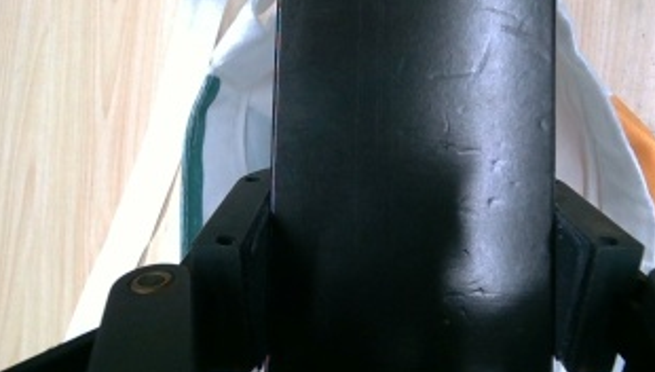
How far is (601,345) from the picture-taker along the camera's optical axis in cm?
7.6

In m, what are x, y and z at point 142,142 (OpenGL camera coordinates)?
(-0.116, 0.027, -0.303)

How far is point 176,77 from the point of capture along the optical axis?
0.292m

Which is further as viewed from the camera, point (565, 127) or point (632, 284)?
point (565, 127)

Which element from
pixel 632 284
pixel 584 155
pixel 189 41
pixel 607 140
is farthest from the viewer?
pixel 189 41

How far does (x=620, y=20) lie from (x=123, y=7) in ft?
0.959

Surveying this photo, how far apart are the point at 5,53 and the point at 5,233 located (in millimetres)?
124

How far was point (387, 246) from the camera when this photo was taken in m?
0.084

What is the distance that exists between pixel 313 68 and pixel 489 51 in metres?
0.033

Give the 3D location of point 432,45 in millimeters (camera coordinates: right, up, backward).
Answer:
(20, 26, -85)

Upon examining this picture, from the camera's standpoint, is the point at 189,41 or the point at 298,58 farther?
the point at 189,41

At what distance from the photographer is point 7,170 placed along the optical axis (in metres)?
0.335

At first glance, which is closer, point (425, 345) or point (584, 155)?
point (425, 345)

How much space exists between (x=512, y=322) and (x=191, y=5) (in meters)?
0.274

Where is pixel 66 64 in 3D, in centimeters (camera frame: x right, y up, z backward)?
(-17.2, 8.0, -32.2)

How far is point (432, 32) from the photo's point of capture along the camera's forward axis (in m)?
0.085

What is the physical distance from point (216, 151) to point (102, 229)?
15.9 cm

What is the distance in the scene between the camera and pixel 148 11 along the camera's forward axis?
0.304 m

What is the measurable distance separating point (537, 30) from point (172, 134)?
0.815 ft

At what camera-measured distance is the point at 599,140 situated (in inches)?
6.77

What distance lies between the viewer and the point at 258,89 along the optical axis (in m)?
0.214

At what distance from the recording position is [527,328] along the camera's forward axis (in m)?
0.080

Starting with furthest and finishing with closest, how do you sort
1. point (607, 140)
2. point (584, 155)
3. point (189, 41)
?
point (189, 41) > point (584, 155) > point (607, 140)
